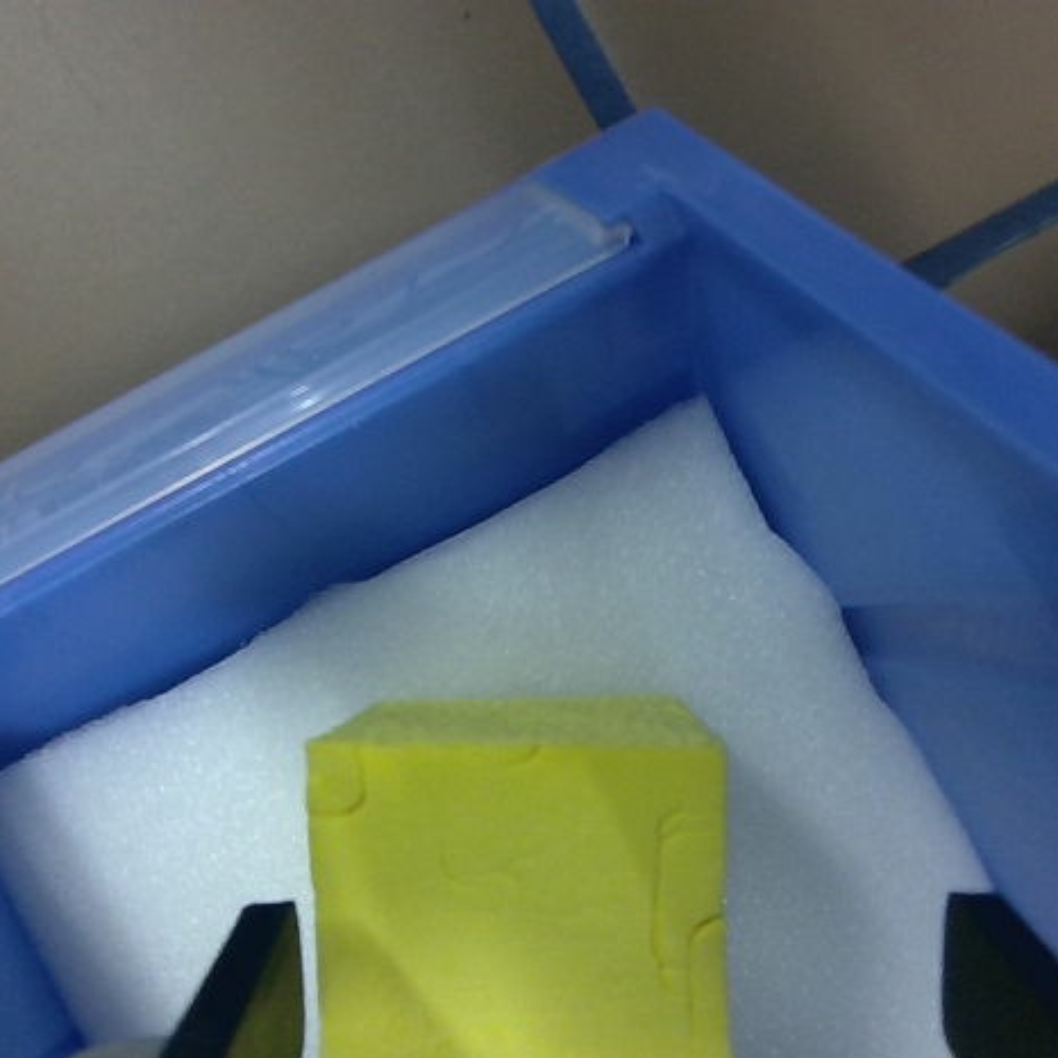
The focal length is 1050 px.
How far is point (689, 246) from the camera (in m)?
0.178
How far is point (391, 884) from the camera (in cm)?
14.7
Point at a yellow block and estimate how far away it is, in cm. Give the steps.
Pixel: (518, 852)
Edges: (316, 901), (720, 892)
Size in the image = √((720 - 316)² + (901 - 892)²) = 404 px
Physical size ≈ 5.7 cm
Depth = focal length · physical size / size in the image = 1050 · 5.7 / 404 = 14.8 cm
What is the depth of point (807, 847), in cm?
20.6
